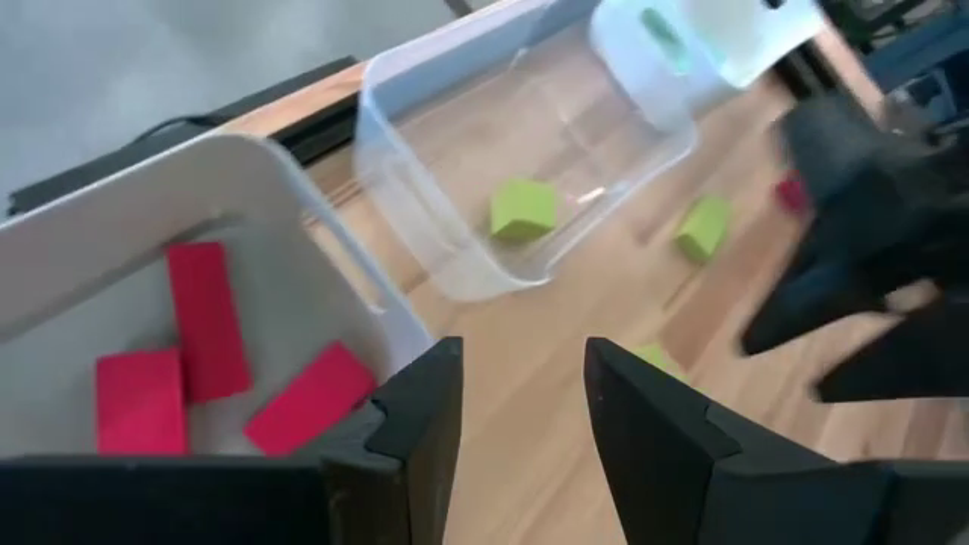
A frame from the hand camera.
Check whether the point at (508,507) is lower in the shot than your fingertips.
Yes.
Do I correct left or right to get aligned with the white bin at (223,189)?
Left, no doubt.
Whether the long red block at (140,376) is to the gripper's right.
no
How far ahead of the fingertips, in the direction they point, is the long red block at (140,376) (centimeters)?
I'd say 8.2 cm.
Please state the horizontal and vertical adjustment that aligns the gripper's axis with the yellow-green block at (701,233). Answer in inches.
Shift 6.4 in right and 1.8 in down.
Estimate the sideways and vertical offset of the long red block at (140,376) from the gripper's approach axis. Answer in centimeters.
It's 15.8 cm left and 5.5 cm down.
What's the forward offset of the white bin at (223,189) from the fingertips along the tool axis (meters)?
Something like 0.128 m.
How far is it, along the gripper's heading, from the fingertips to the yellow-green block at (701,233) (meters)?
0.287 m in the pointing direction.
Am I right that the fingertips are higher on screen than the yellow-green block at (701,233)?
No.
